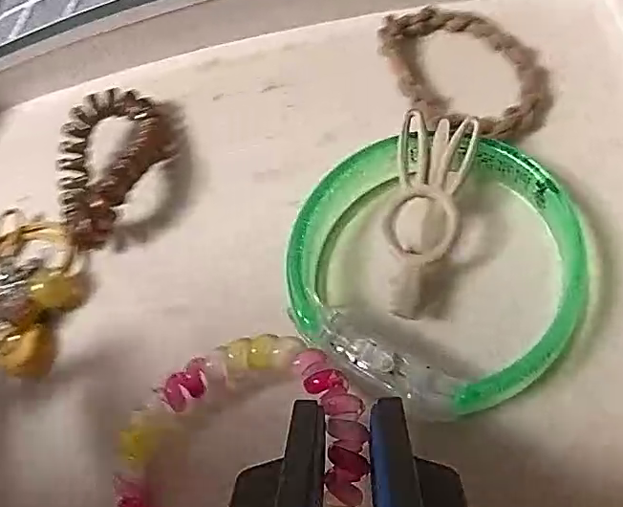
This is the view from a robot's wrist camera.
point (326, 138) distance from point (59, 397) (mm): 115
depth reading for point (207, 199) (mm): 181
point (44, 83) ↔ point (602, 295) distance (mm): 229
